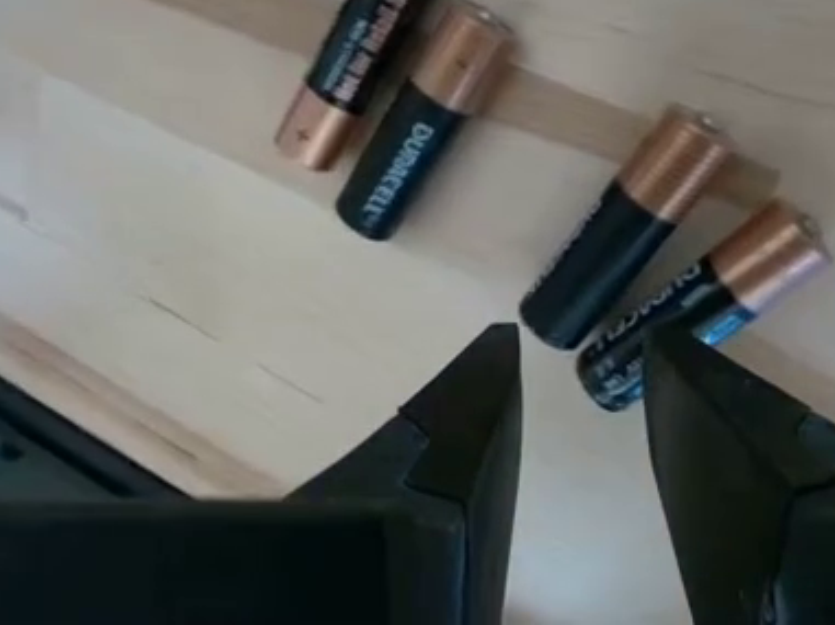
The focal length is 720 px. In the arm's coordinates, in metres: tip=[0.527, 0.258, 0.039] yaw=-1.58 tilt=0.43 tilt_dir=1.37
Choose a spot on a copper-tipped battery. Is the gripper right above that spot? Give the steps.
Copper-tipped battery: pixel (654, 194)
Going straight down, the gripper lands at: (614, 315)
Gap right in the picture ~ 0.006 m
Gap up in the picture ~ 0.022 m
Picture right, in the arm's axes = (cos(yaw), sin(yaw)) = (cos(-1.58), sin(-1.58)) = (-0.009, -1.000)
Picture up, in the arm's axes = (-sin(yaw), cos(yaw)) = (1.000, -0.009)
Move = gap right * picture right + gap up * picture up = 0.006 * (-0.009, -1.000) + 0.022 * (1.000, -0.009) = (0.022, -0.006) m
Target = tip + move = (0.527, 0.258) + (0.022, -0.006) = (0.549, 0.252) m
Distance to move = sqrt(0.022**2 + (-0.006)**2) = 0.023 m
Lined up (within 0.02 m)? 0.023 >= 0.02, so no
